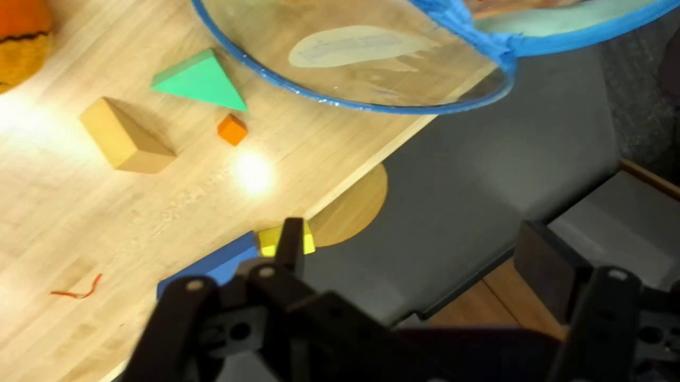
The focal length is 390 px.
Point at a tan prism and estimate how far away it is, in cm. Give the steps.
Position in the image: (125, 140)
Opposite edges: (108, 161), (138, 124)
Span in pixels = sqrt((138 - 108)^2 + (161 - 124)^2) = 48 px
Real span ≈ 5.3 cm
Depth = focal length * real span / span in pixels = 390 * 5.3 / 48 = 43.1 cm
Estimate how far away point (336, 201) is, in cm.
106.9
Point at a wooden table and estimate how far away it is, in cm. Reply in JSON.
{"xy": [202, 197], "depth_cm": 52.9}
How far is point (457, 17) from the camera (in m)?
0.230
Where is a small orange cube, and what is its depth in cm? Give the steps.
Position in the image: (232, 130)
Opposite edges: (221, 121), (243, 139)
Span in pixels = sqrt((243 - 221)^2 + (139 - 121)^2) = 28 px
Real span ≈ 3.3 cm
Depth = focal length * real span / span in pixels = 390 * 3.3 / 28 = 46.0 cm
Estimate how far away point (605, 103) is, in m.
2.255
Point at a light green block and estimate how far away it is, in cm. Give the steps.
Position in the image: (201, 84)
Opposite edges: (198, 100), (210, 49)
Span in pixels = sqrt((210 - 198)^2 + (100 - 49)^2) = 52 px
Real span ≈ 5.6 cm
Depth = focal length * real span / span in pixels = 390 * 5.6 / 52 = 42.0 cm
